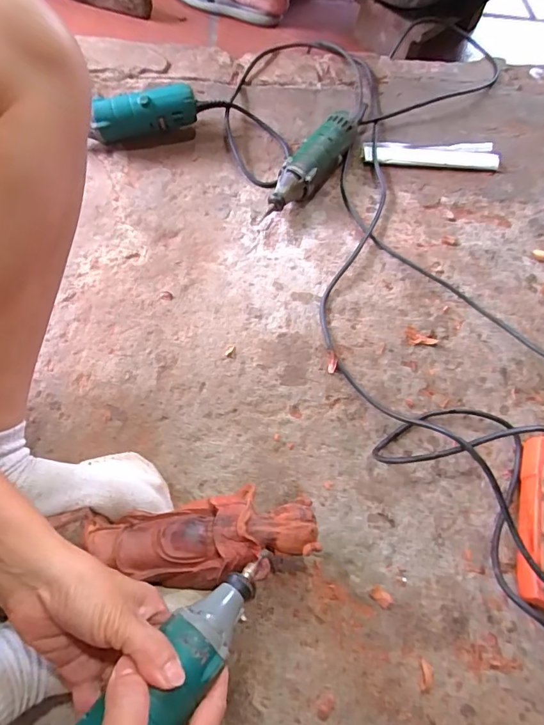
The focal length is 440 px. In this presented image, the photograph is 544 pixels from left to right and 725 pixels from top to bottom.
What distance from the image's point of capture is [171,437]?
489 mm

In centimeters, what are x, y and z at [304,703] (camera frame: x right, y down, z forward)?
(2.9, 29.7, 38.1)

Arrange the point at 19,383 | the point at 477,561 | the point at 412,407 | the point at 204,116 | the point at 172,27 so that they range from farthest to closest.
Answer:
the point at 172,27
the point at 204,116
the point at 412,407
the point at 477,561
the point at 19,383

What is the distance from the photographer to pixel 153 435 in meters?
0.489

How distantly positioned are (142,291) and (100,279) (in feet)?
0.185

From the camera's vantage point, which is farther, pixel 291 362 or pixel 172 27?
pixel 172 27

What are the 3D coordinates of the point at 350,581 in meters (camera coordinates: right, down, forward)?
(0.076, 0.214, 0.427)

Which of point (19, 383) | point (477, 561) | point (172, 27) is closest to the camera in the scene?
point (19, 383)

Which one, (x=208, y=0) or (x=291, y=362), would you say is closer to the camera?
(x=291, y=362)

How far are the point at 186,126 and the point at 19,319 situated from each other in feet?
1.443

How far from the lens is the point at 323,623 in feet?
1.342

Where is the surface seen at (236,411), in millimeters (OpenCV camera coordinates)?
(-41, 56, 502)

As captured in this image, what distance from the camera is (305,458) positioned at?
0.480m

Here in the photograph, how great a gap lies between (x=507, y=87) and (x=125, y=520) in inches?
34.19

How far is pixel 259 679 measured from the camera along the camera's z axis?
0.389m

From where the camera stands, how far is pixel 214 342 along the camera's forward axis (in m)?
0.540

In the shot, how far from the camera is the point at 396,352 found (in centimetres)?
54.1

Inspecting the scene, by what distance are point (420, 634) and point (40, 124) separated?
0.531 metres

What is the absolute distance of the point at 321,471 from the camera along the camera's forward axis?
0.474 meters

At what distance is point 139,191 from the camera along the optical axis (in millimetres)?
628

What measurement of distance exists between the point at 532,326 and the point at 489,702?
0.413 m

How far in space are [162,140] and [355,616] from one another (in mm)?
669

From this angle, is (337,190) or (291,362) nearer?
(291,362)
